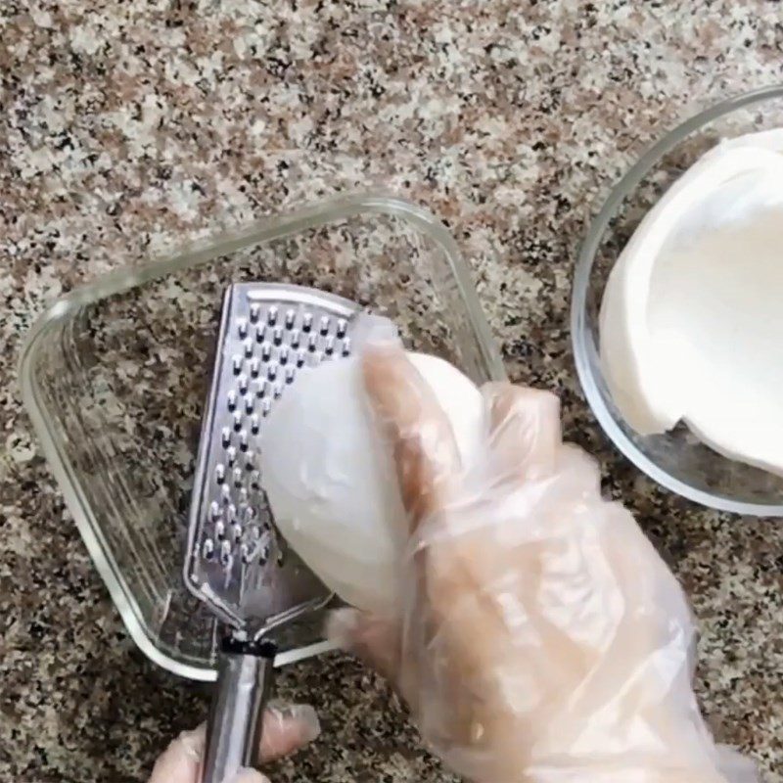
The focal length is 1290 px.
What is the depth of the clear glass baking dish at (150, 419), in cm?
67.5
